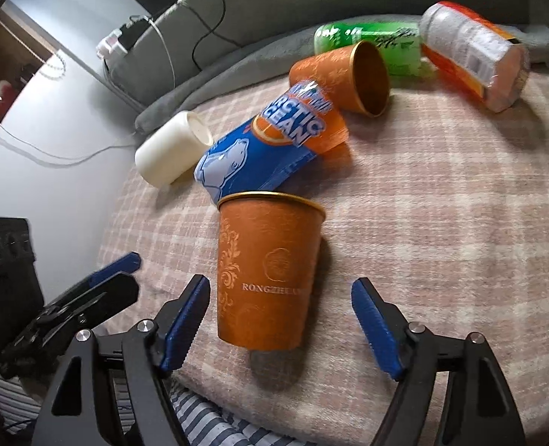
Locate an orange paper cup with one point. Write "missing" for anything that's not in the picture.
(x=268, y=271)
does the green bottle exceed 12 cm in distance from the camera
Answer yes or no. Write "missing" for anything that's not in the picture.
Yes.
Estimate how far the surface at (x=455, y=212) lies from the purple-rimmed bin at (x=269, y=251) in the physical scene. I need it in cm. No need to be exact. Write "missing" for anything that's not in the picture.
missing
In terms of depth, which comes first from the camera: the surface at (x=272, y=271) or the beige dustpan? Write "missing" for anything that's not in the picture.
missing
